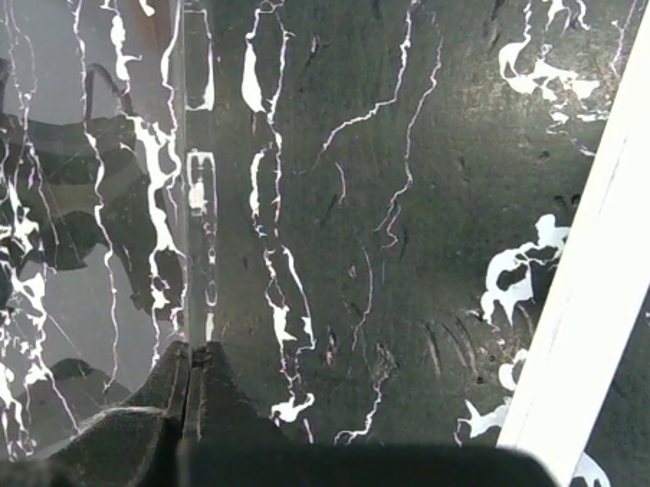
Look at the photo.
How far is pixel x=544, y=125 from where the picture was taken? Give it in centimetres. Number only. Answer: 21.7
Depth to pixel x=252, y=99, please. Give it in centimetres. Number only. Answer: 25.7
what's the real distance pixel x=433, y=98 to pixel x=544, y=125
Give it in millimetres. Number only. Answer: 37
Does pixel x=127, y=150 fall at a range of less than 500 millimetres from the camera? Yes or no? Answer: Yes
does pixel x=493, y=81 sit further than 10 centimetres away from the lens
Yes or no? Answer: Yes
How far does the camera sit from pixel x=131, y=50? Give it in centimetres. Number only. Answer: 27.8
